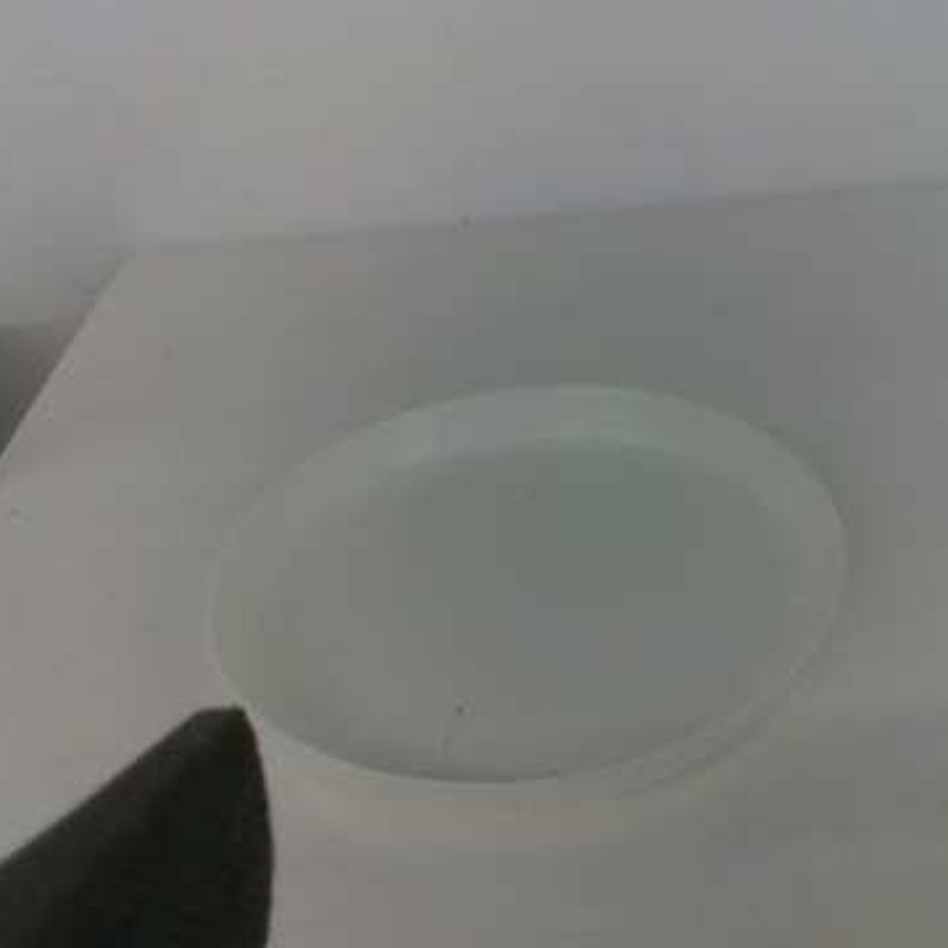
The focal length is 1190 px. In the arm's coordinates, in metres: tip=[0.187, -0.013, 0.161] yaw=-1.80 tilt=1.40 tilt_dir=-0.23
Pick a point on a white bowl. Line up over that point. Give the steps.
White bowl: pixel (525, 585)
Going straight down, the gripper lands: below the picture
Error right in the picture: about -0.030 m
Error up in the picture: about 0.210 m
Picture right, in the arm's axes = (cos(yaw), sin(yaw)) = (cos(-1.80), sin(-1.80)) = (-0.227, -0.974)
Picture up, in the arm's axes = (-sin(yaw), cos(yaw)) = (0.974, -0.227)
Move = error right * picture right + error up * picture up = -0.030 * (-0.227, -0.974) + 0.210 * (0.974, -0.227) = (0.211, -0.018) m
New position = tip + move = (0.187, -0.013) + (0.211, -0.018) = (0.398, -0.031) m
Distance to move = sqrt(0.211^2 + (-0.018)^2) = 0.212 m
Lined up already (within 0.02 m)? 0.212 >= 0.02, so no
